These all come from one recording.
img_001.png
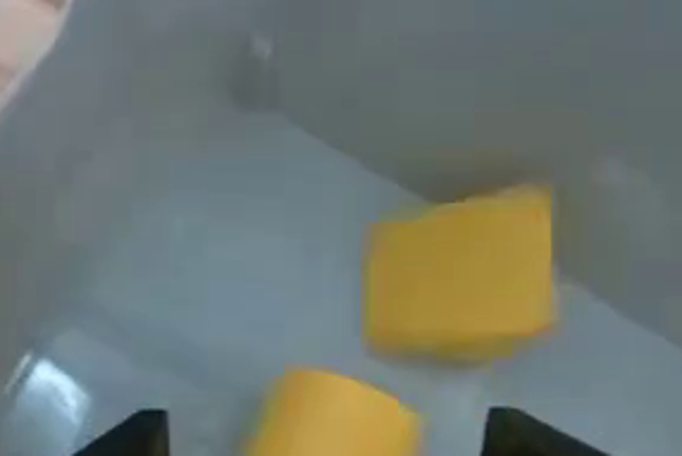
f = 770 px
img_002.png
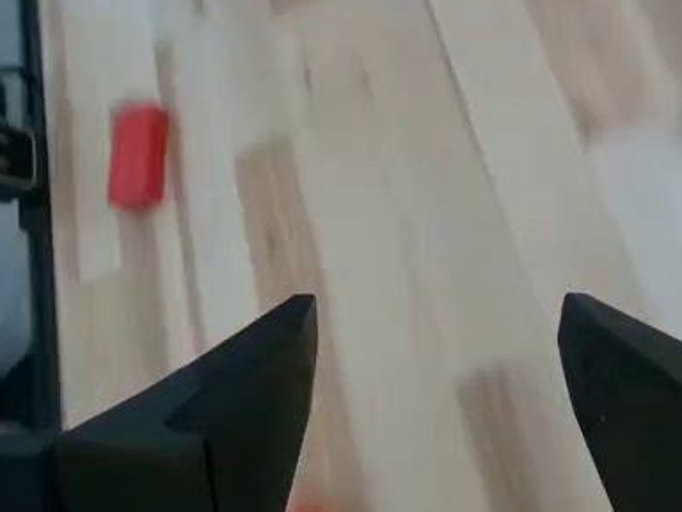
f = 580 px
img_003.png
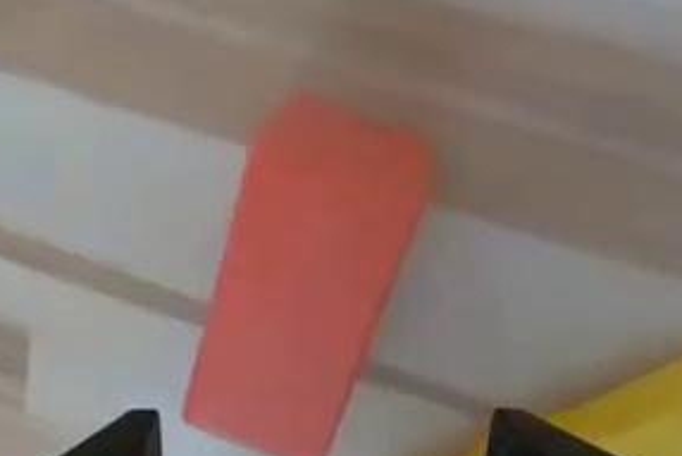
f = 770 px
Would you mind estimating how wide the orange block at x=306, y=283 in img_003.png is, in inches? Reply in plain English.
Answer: Close to 1 inch.
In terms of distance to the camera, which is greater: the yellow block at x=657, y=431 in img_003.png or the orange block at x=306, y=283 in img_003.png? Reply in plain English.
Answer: The yellow block.
